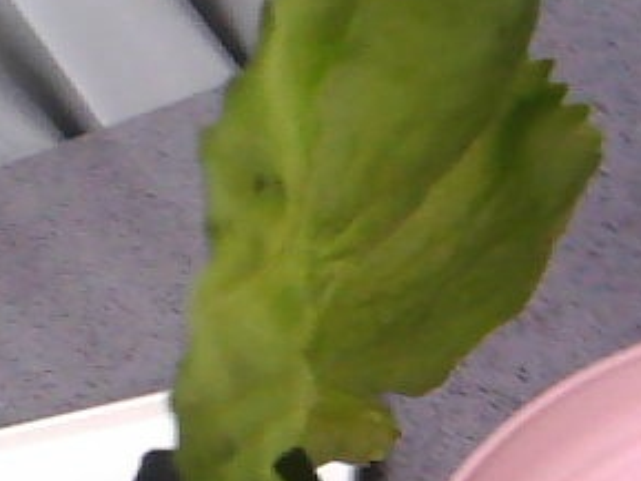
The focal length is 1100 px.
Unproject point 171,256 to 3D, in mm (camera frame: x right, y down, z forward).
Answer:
(-71, 8, 524)

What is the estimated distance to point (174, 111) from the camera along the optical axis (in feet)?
2.03

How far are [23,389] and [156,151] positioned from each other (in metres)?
0.16

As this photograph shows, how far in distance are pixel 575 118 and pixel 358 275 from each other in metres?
0.03

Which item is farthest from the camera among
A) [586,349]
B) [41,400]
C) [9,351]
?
[9,351]

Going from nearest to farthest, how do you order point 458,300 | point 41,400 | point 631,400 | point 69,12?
point 458,300, point 631,400, point 41,400, point 69,12

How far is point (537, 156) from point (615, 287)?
270 millimetres

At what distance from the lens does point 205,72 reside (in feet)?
1.99

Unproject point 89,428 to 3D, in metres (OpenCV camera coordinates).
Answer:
(-0.097, 0.080, 0.454)

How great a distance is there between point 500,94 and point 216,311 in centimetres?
3.6

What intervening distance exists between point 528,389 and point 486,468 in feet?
0.17

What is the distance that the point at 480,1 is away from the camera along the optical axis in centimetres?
10.0

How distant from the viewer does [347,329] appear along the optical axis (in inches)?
4.40

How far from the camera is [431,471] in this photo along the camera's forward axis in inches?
14.24

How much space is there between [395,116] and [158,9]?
0.50 meters

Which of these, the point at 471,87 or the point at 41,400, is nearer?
the point at 471,87

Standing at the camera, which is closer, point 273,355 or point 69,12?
point 273,355

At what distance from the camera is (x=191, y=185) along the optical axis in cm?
55.3

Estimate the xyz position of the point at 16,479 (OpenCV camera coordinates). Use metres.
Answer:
(-0.129, 0.102, 0.458)

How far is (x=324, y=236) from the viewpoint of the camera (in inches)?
3.92

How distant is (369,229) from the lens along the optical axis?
0.10 meters

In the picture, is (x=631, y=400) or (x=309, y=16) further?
(x=631, y=400)

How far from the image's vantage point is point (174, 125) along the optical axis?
1.997 feet
